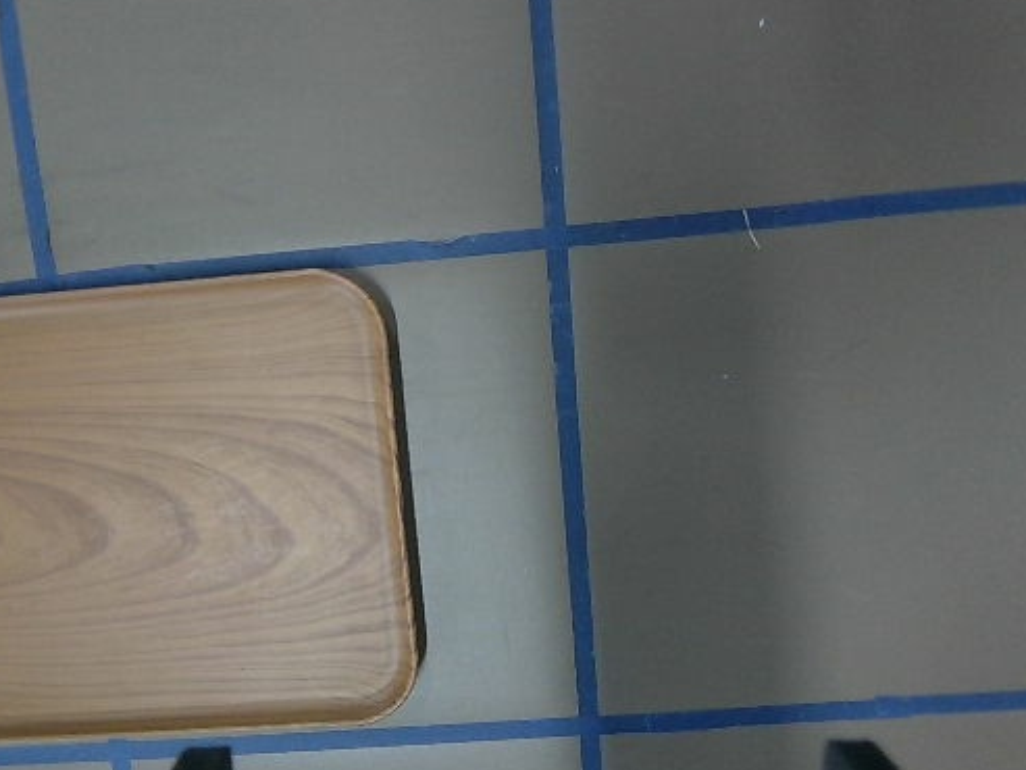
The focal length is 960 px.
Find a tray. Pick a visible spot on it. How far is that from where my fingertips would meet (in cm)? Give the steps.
Where the fingertips would meet: at (521, 767), depth ~ 16.0 cm
Tray: at (88, 510), depth ~ 47.9 cm
Ahead = object depth - fingertip depth = 47.9 - 16.0 = 31.9 cm
Right of the fingertips ~ -19.2 cm
Down from the fingertips ~ -1.1 cm
Total distance = sqrt(ahead**2 + right**2 + down**2) = sqrt(31.9**2 + (-19.2)**2 + (-1.1)**2) = 37.2 cm
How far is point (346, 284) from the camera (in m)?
0.444
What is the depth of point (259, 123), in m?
0.444
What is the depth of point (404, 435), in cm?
46.3
